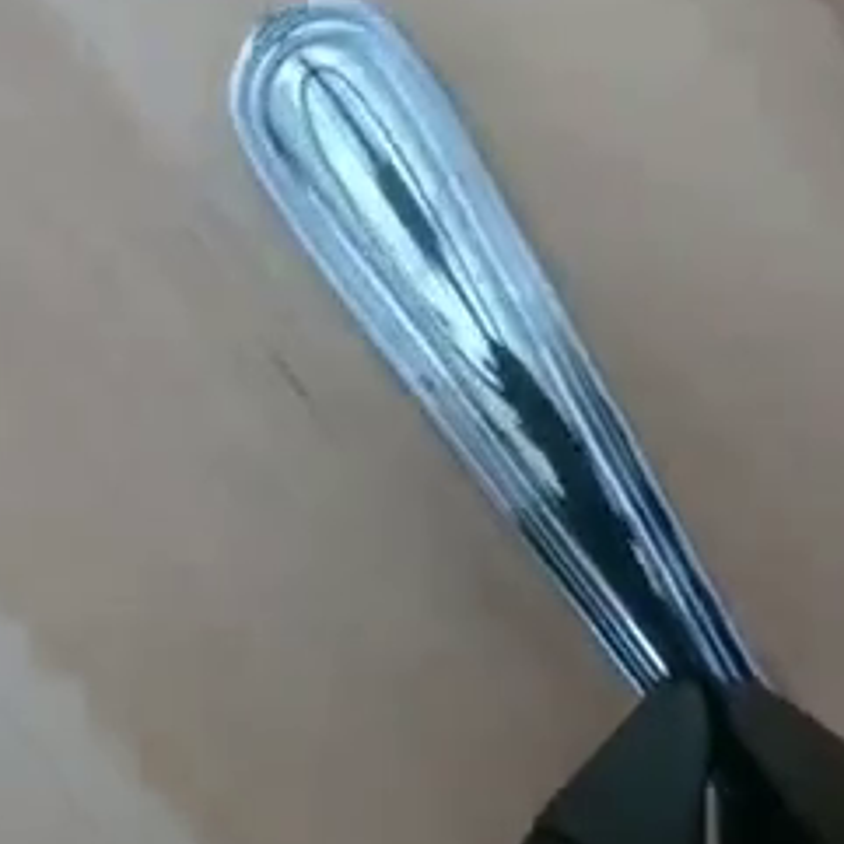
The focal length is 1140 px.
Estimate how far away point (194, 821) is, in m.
0.114
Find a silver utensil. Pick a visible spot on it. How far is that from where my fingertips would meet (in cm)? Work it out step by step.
Where the fingertips would meet: pixel (702, 724), depth ~ 10.9 cm
Silver utensil: pixel (351, 131), depth ~ 10.5 cm
Forward = object depth - fingertip depth = 10.5 - 10.9 = -0.4 cm
Right of the fingertips ~ -3.3 cm
Down from the fingertips ~ -5.5 cm
Distance = sqrt(forward**2 + right**2 + down**2) = sqrt((-0.4)**2 + (-3.3)**2 + (-5.5)**2) = 6.4 cm
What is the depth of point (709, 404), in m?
0.112
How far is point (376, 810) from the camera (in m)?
0.114
